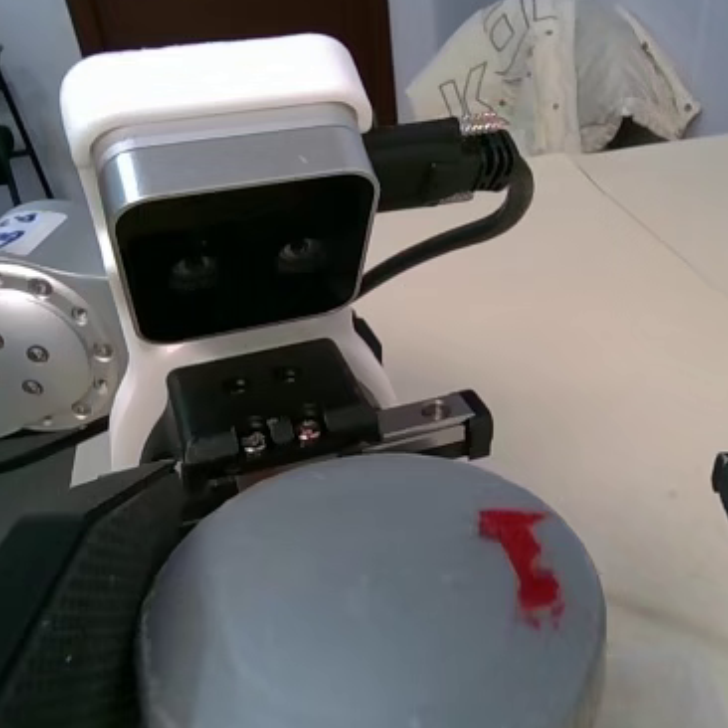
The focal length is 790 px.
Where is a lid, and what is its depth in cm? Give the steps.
Location: (366, 663)
Edge pixels: (140, 674), (603, 674)
Size in pixels = 603 - 140 = 463 px
Actual size ≈ 4.5 cm
Depth = focal length · actual size / size in pixels = 790 · 4.5 / 463 = 7.7 cm
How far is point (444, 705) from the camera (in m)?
0.070
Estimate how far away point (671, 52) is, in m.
1.165
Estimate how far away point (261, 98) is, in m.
0.117
